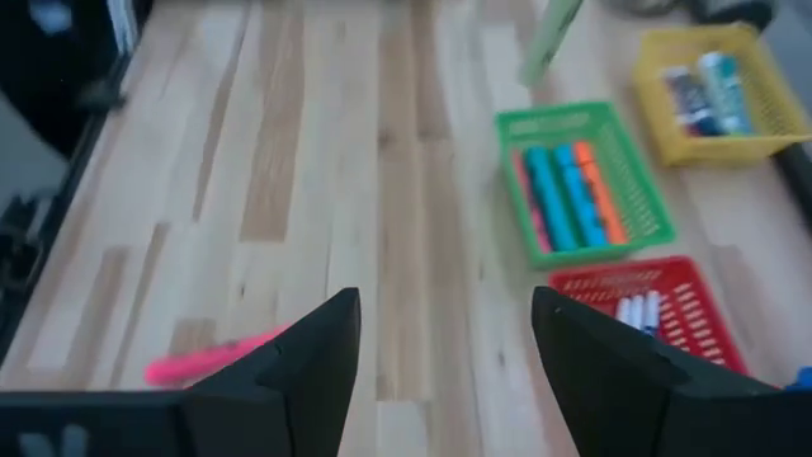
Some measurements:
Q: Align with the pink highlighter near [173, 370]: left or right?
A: left
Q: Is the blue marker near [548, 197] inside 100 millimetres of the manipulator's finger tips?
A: nope
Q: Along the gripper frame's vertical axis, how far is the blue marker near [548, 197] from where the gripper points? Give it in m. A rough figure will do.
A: down: 0.05 metres
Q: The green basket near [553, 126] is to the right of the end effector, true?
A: yep
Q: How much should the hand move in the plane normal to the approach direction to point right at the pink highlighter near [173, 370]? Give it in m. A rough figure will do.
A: left: 0.20 metres, down: 0.16 metres
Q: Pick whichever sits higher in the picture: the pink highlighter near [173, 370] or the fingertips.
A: the fingertips
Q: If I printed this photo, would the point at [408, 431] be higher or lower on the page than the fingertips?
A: lower
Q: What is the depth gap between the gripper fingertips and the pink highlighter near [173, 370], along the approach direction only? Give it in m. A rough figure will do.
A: ~0.17 metres
